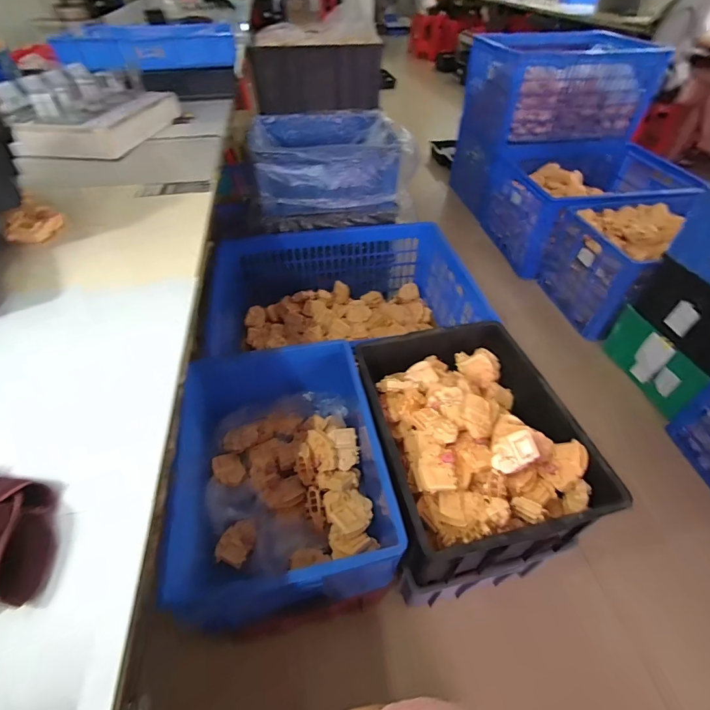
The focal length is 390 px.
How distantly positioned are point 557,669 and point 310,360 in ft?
3.12

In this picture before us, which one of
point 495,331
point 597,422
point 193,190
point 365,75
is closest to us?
point 193,190

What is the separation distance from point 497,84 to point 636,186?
0.97 meters

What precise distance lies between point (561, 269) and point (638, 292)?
0.37 m

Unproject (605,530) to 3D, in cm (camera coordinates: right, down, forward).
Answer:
(78.8, 55.2, 121.4)

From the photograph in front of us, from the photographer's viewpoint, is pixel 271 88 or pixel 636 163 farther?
pixel 636 163

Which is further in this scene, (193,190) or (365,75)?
(365,75)

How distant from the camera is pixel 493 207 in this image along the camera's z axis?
2.13m

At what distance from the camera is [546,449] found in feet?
2.66

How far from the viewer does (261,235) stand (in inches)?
55.62

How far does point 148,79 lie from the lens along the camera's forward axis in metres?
1.18

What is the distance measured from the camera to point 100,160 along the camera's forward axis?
95.3 centimetres

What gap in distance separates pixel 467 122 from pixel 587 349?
1618mm

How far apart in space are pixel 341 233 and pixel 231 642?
128.2 centimetres

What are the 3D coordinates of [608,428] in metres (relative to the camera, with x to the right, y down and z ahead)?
(0.896, 0.258, 1.363)

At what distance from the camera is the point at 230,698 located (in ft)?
2.90

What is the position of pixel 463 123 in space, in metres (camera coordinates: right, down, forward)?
(0.667, -1.426, 2.381)

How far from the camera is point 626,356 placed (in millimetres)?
1458

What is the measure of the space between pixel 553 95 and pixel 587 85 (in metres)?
0.22

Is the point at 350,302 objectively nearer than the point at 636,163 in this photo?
Yes

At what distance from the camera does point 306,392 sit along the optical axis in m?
1.02

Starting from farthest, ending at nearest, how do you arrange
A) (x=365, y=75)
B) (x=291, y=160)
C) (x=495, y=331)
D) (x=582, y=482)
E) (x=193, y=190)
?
(x=365, y=75)
(x=291, y=160)
(x=495, y=331)
(x=193, y=190)
(x=582, y=482)

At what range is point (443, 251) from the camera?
137.1cm
